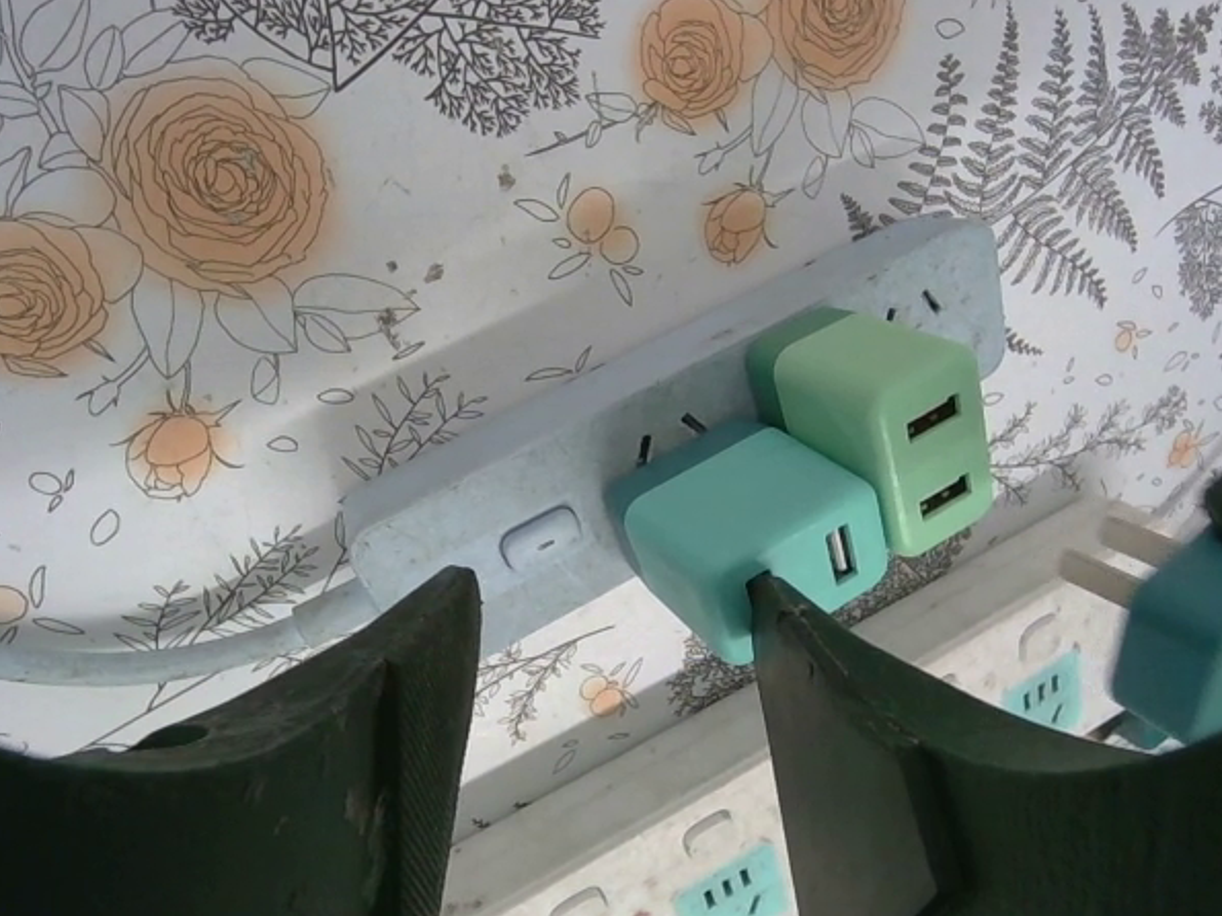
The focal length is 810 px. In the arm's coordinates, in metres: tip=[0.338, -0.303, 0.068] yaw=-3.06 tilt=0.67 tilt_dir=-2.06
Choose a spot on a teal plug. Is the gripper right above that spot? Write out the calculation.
Teal plug: at (748, 535)
Going straight down, the gripper lands at: (556, 528)
Offset right in the image ≈ 0.023 m
Offset up in the image ≈ 0.010 m
Image right, in the arm's axes = (cos(yaw), sin(yaw)) = (cos(-3.06), sin(-3.06)) = (-0.997, -0.082)
Image up, in the arm's axes = (-sin(yaw), cos(yaw)) = (0.082, -0.997)
Move = offset right × image right + offset up × image up = 0.023 × (-0.997, -0.082) + 0.010 × (0.082, -0.997) = (-0.022, -0.012) m
Goal = tip + move = (0.338, -0.303) + (-0.022, -0.012) = (0.316, -0.315) m
Distance to move = √((-0.022)² + (-0.012)²) = 0.025 m
Lined up (within 0.02 m)? 0.025 ≥ 0.02, so no
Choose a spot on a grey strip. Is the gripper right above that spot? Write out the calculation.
Grey strip: at (574, 454)
Going straight down, the gripper lands at: (556, 528)
Offset right in the image ≈ 0.005 m
Offset up in the image ≈ 0.016 m
Image right, in the arm's axes = (cos(yaw), sin(yaw)) = (cos(-3.06), sin(-3.06)) = (-0.997, -0.082)
Image up, in the arm's axes = (-sin(yaw), cos(yaw)) = (0.082, -0.997)
Move = offset right × image right + offset up × image up = 0.005 × (-0.997, -0.082) + 0.016 × (0.082, -0.997) = (-0.004, -0.016) m
Goal = tip + move = (0.338, -0.303) + (-0.004, -0.016) = (0.334, -0.319) m
Distance to move = √((-0.004)² + (-0.016)²) = 0.016 m
Lined up (within 0.02 m)? 0.016 < 0.02, so yes
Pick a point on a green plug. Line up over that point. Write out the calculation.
Green plug: at (869, 422)
Going straight down, the gripper lands at: (556, 528)
Offset right in the image ≈ 0.048 m
Offset up in the image ≈ 0.029 m
Image right, in the arm's axes = (cos(yaw), sin(yaw)) = (cos(-3.06), sin(-3.06)) = (-0.997, -0.082)
Image up, in the arm's axes = (-sin(yaw), cos(yaw)) = (0.082, -0.997)
Move = offset right × image right + offset up × image up = 0.048 × (-0.997, -0.082) + 0.029 × (0.082, -0.997) = (-0.045, -0.033) m
Goal = tip + move = (0.338, -0.303) + (-0.045, -0.033) = (0.293, -0.336) m
Distance to move = √((-0.045)² + (-0.033)²) = 0.056 m
Lined up before the move (within 0.02 m)? 0.056 ≥ 0.02, so no
